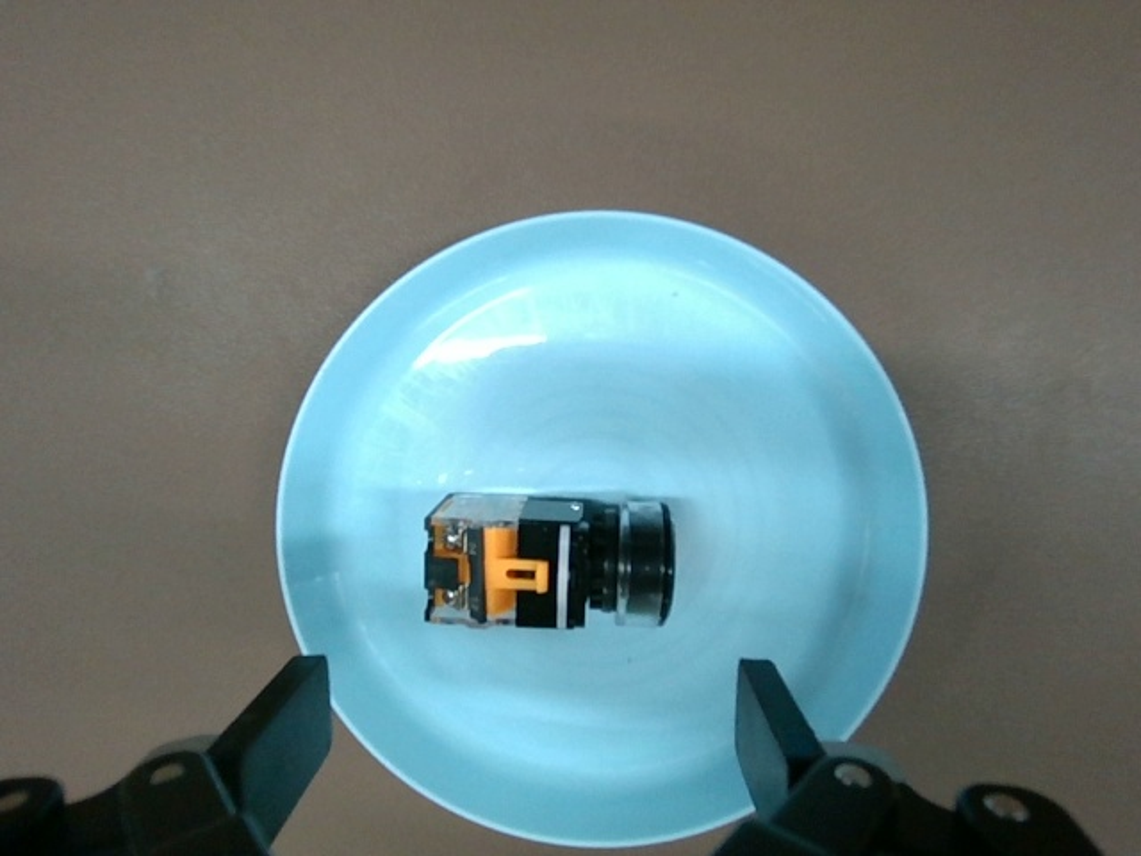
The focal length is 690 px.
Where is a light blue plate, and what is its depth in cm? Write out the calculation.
Location: (596, 352)
Edge pixels: (345, 719), (855, 332)
Size in the image = √((855 − 345)² + (719 − 332)²) = 640 px
Real size ≈ 18.5 cm
Depth = focal length × real size ÷ size in the image = 690 × 18.5 ÷ 640 = 19.9 cm
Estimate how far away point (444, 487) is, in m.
0.211
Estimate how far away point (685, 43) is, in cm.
20.0
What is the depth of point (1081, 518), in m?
0.209
